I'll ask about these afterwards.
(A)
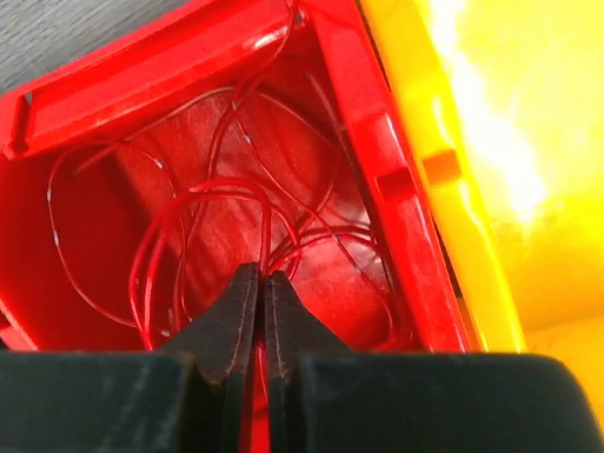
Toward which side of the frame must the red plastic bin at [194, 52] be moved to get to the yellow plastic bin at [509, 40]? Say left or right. right
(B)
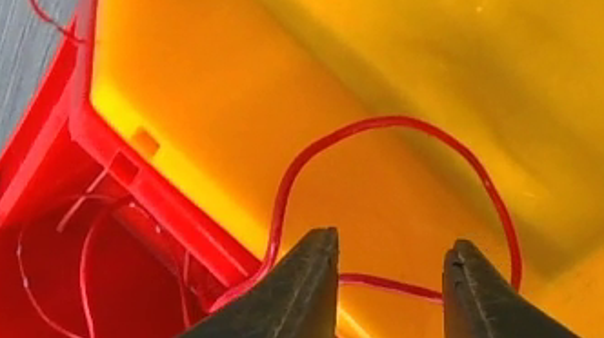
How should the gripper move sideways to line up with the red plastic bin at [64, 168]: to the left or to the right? left
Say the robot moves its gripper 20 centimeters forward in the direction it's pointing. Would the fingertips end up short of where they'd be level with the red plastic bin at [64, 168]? nope
